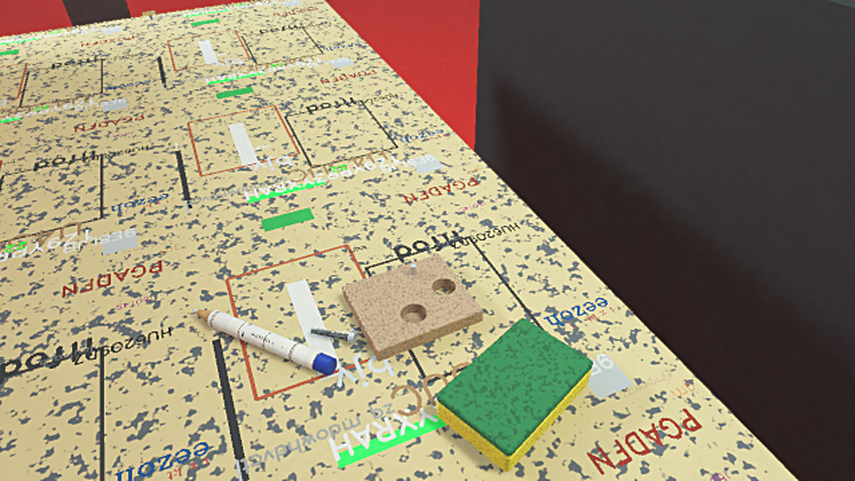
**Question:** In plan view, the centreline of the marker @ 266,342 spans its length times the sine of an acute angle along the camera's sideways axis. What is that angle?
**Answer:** 63 degrees

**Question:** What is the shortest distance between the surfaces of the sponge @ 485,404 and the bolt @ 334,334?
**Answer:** 8.3cm

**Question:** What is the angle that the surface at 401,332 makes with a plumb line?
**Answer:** 90 degrees

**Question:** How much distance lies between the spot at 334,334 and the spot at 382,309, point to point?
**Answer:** 4.0cm

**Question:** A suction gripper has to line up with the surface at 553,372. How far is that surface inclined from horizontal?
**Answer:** 0 degrees

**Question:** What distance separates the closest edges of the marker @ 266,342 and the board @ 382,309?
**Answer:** 2.7cm

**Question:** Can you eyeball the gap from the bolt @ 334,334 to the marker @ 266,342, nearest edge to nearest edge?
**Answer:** 1.5cm

